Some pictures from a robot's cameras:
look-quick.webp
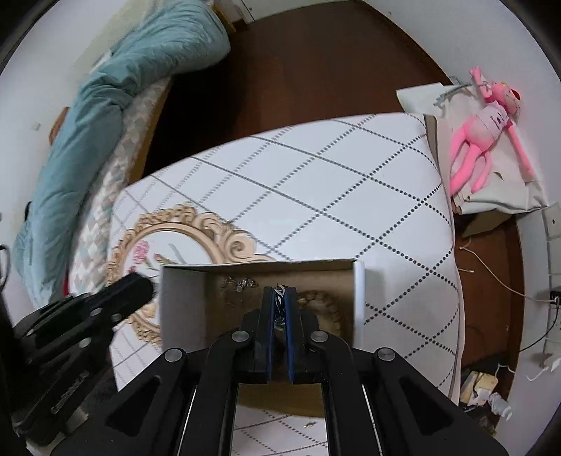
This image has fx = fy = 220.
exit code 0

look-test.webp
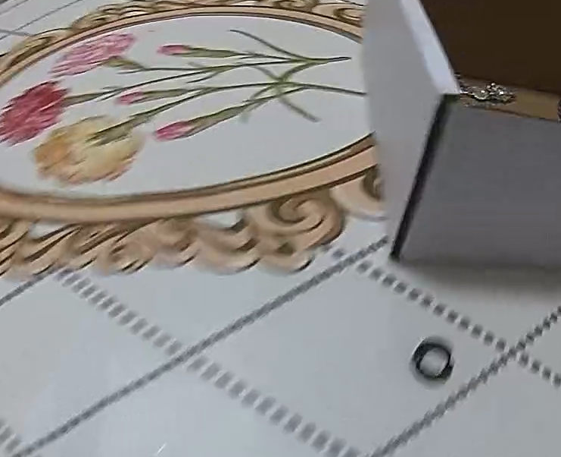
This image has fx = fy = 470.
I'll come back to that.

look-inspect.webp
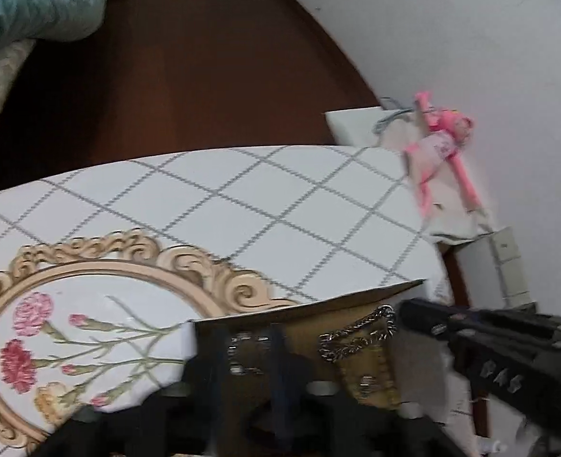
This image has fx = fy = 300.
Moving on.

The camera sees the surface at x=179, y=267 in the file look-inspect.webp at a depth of 23 centimeters.
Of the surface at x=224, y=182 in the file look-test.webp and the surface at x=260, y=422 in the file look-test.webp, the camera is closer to the surface at x=260, y=422 in the file look-test.webp.
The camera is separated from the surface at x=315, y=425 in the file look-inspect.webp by 7 centimeters.
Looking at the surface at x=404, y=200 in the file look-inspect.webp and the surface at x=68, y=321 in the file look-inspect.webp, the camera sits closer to the surface at x=68, y=321 in the file look-inspect.webp.
